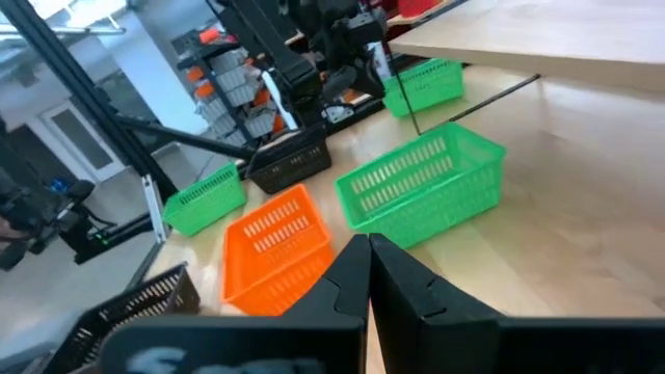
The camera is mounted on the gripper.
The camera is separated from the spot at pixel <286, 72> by 647 mm.
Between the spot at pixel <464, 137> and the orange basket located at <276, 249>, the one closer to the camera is the spot at pixel <464, 137>.
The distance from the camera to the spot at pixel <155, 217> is 657 mm.
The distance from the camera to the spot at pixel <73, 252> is 775 mm.
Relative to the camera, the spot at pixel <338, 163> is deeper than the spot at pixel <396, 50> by 147 mm.
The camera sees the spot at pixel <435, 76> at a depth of 554 mm.
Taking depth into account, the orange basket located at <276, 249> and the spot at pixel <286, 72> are 378 mm apart.
